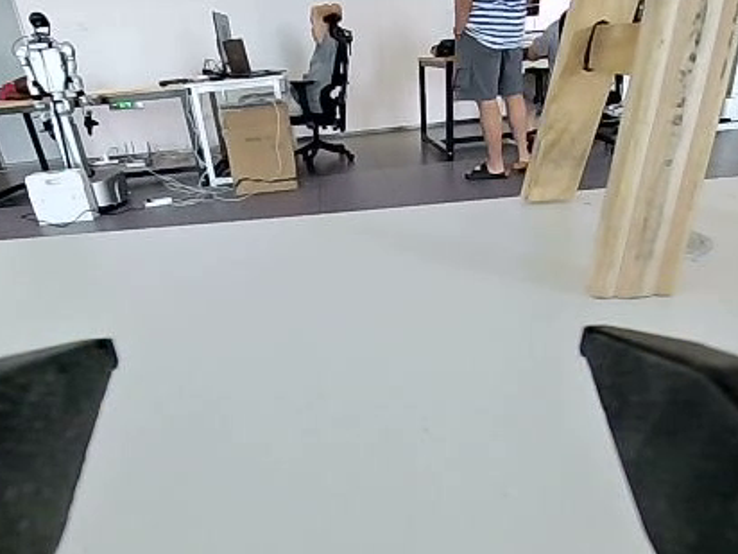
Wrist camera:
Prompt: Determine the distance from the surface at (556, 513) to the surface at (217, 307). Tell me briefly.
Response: Somewhere around 9.3 inches.

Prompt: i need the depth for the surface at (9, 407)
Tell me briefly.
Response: Roughly 2.5 inches from the viewpoint.

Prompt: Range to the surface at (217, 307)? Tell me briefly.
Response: 13.6 inches, roughly.

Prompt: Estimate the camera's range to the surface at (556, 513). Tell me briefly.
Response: 7.2 inches from the camera.

